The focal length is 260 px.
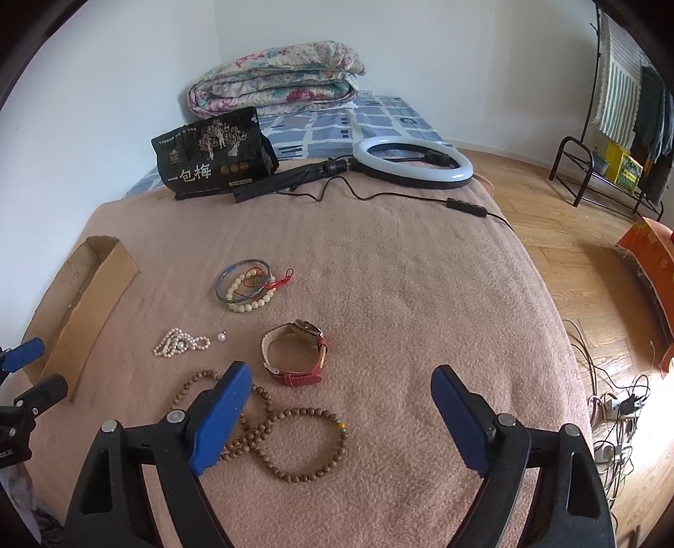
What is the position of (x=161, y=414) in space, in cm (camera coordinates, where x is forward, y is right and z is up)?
(19.1, -17.6, -12.0)

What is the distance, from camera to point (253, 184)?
0.40m

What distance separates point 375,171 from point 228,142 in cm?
26.6

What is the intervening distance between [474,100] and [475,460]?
70.32 inches

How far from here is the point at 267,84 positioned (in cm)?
76.7

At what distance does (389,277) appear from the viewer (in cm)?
28.5

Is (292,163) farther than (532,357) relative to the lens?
Yes

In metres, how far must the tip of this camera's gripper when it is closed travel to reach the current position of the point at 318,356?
0.09

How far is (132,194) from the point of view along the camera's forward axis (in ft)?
1.82

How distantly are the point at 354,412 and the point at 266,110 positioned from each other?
3.731 feet

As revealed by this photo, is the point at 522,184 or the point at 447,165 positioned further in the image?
the point at 522,184

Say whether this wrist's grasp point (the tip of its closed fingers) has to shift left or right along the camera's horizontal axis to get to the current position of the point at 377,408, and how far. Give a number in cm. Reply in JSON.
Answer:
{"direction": "right", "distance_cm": 3.0}

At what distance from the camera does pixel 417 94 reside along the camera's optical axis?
1134 mm

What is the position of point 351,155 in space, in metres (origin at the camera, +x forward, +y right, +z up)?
(0.492, 0.025, 0.290)

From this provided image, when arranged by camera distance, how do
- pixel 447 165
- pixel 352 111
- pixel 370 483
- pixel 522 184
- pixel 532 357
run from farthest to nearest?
pixel 522 184
pixel 352 111
pixel 447 165
pixel 532 357
pixel 370 483

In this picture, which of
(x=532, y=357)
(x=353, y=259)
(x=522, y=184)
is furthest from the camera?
(x=522, y=184)

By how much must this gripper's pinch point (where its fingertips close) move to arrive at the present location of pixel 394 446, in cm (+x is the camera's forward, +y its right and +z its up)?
(4.9, 4.3, -8.5)

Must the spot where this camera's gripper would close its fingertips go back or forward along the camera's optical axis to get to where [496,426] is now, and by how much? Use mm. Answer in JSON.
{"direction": "back", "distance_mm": 64}

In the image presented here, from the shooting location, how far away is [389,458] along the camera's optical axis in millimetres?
172

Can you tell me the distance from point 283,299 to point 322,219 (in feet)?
0.48

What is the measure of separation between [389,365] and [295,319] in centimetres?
10.2

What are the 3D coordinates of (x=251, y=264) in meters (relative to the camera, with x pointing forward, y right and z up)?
(0.311, -0.111, 0.037)

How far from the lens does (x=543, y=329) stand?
23.0 cm

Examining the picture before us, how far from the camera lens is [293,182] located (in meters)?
0.41

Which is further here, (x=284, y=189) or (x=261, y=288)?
(x=284, y=189)

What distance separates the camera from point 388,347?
0.23 metres

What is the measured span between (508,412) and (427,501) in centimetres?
10.9
